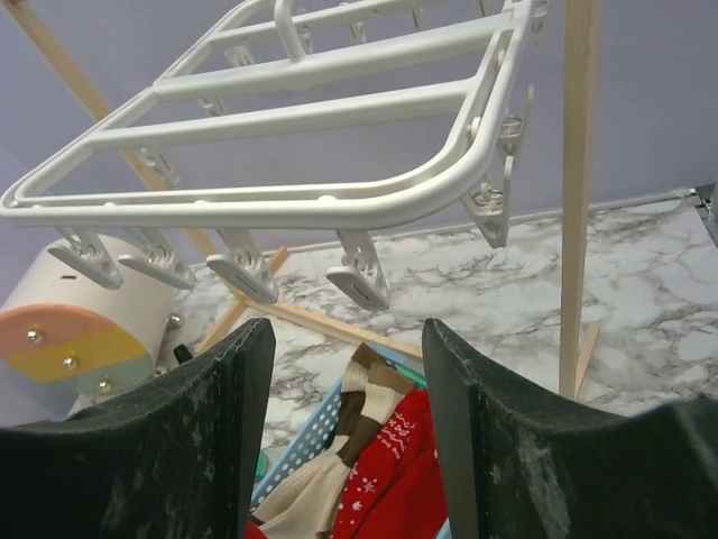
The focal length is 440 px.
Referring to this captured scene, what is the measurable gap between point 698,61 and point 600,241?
268 mm

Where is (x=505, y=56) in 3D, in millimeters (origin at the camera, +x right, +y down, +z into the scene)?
(73, -110, 222)

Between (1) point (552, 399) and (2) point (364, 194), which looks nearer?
(1) point (552, 399)

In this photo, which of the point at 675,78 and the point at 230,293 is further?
the point at 230,293

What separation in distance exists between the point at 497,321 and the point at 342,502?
0.335 metres

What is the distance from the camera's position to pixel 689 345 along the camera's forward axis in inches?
21.64

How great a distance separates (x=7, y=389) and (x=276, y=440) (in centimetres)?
52.4

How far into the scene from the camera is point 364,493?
1.627 ft

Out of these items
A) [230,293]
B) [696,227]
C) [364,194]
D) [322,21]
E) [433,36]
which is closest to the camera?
[364,194]

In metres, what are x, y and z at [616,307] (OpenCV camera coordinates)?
(0.358, 0.048, 0.616)

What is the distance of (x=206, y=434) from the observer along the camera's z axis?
0.285ft

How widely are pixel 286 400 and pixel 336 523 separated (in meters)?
0.230

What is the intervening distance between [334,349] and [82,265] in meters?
0.475

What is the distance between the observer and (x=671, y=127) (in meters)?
0.644

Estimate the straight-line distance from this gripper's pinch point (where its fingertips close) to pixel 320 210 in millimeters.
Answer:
50

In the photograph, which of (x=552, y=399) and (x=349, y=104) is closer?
(x=552, y=399)

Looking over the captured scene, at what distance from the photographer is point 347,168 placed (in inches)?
30.42

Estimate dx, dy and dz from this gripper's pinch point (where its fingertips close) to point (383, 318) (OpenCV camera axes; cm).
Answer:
(4.0, 5.7, 58.7)

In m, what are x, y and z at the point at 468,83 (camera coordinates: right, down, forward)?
(0.051, -0.091, 0.211)

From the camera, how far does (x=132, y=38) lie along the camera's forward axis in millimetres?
624

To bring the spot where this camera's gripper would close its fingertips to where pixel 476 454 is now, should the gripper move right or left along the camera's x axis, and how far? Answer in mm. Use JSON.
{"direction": "right", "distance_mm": 26}

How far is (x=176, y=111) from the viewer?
39.3 centimetres

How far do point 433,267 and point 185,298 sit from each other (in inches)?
21.09

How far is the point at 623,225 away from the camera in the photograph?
706 millimetres

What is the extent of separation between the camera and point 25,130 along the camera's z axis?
2.600ft

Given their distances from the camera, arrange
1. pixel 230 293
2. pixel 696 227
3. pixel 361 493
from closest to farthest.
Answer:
pixel 361 493, pixel 696 227, pixel 230 293

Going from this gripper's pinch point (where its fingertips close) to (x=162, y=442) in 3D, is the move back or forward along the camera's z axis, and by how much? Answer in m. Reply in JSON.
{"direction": "back", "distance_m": 0.081}
